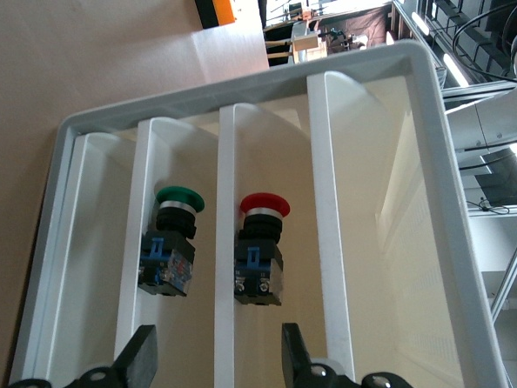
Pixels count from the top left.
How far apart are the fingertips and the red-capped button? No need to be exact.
12 cm
